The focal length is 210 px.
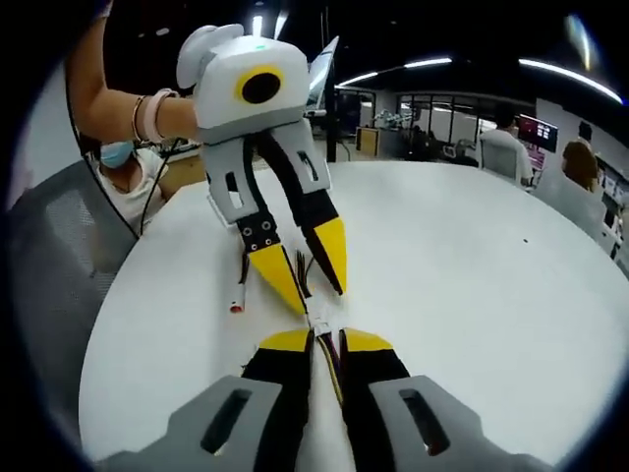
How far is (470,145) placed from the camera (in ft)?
11.279

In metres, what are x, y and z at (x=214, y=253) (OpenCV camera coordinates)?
(-0.120, 0.017, 0.213)

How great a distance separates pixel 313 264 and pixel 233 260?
0.275 ft

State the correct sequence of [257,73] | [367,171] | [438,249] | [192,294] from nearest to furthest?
[257,73], [192,294], [438,249], [367,171]

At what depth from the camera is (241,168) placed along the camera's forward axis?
128 millimetres

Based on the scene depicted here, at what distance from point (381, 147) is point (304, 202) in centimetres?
516.2

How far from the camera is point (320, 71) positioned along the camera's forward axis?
1.606ft

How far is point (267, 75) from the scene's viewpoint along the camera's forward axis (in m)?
0.085

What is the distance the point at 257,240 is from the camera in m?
0.123

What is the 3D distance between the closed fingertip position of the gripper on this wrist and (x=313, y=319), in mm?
18

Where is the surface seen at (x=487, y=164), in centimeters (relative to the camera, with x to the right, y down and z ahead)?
(145.0, -64.2, 129.3)

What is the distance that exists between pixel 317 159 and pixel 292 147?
2.1 centimetres

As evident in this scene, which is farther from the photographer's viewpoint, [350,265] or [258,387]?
[350,265]

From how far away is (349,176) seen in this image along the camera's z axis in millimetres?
460

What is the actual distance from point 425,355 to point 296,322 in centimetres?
9.5

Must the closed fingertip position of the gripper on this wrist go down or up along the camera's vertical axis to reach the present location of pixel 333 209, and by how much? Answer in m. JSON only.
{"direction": "up", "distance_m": 0.074}

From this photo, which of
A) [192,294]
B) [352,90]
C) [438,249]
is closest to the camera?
[192,294]

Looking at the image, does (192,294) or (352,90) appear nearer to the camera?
(192,294)

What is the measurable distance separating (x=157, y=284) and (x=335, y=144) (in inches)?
28.47

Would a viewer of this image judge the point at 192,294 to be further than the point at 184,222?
No

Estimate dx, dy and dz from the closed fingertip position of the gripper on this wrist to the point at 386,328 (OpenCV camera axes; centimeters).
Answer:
(3.6, 1.0, 0.7)

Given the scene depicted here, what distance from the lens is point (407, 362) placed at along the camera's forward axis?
0.361ft

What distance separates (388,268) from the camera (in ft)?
0.627

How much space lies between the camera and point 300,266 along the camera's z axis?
7.48 inches

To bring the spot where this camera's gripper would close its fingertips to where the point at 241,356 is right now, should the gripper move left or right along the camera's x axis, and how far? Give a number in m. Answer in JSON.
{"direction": "left", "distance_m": 0.064}

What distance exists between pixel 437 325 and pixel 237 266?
18.8 centimetres

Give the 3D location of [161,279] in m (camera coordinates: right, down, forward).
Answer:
(-0.170, 0.044, 0.171)
